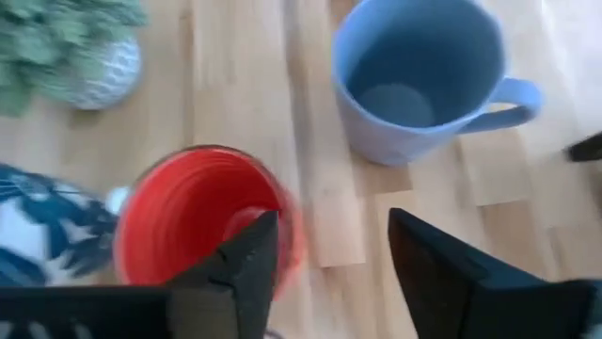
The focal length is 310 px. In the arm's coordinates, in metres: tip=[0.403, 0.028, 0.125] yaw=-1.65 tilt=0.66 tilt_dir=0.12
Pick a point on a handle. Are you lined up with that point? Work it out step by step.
Handle: pixel (517, 90)
Where the gripper would land, going straight down: (345, 242)
Offset right in the picture ≈ 0.095 m
Offset up in the picture ≈ 0.074 m
Picture right, in the arm's axes = (cos(yaw), sin(yaw)) = (cos(-1.65), sin(-1.65)) = (-0.079, -0.997)
Picture up, in the arm's axes = (-sin(yaw), cos(yaw)) = (0.997, -0.079)
Move = offset right * picture right + offset up * picture up = 0.095 * (-0.079, -0.997) + 0.074 * (0.997, -0.079) = (0.066, -0.101) m
New position = tip + move = (0.403, 0.028) + (0.066, -0.101) = (0.469, -0.073) m
Distance to move = sqrt(0.066^2 + (-0.101)^2) = 0.121 m
Lined up (within 0.02 m)? 0.121 >= 0.02, so no
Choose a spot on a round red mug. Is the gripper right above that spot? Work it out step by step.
Round red mug: pixel (201, 194)
Where the gripper would land, going straight down: (345, 242)
Offset right in the picture ≈ -0.084 m
Offset up in the picture ≈ 0.025 m
Picture right, in the arm's axes = (cos(yaw), sin(yaw)) = (cos(-1.65), sin(-1.65)) = (-0.079, -0.997)
Picture up, in the arm's axes = (-sin(yaw), cos(yaw)) = (0.997, -0.079)
Move = offset right * picture right + offset up * picture up = -0.084 * (-0.079, -0.997) + 0.025 * (0.997, -0.079) = (0.032, 0.082) m
New position = tip + move = (0.403, 0.028) + (0.032, 0.082) = (0.435, 0.110) m
Distance to move = sqrt(0.032^2 + 0.082^2) = 0.088 m
Lined up (within 0.02 m)? 0.088 >= 0.02, so no
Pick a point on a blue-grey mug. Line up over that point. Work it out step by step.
Blue-grey mug: pixel (419, 59)
Where the gripper would land, going straight down: (345, 242)
Offset right in the picture ≈ 0.056 m
Offset up in the picture ≈ 0.120 m
Picture right, in the arm's axes = (cos(yaw), sin(yaw)) = (cos(-1.65), sin(-1.65)) = (-0.079, -0.997)
Picture up, in the arm's axes = (-sin(yaw), cos(yaw)) = (0.997, -0.079)
Move = offset right * picture right + offset up * picture up = 0.056 * (-0.079, -0.997) + 0.120 * (0.997, -0.079) = (0.115, -0.065) m
New position = tip + move = (0.403, 0.028) + (0.115, -0.065) = (0.518, -0.037) m
Distance to move = sqrt(0.115^2 + (-0.065)^2) = 0.132 m
Lined up before moving (within 0.02 m)? 0.132 >= 0.02, so no
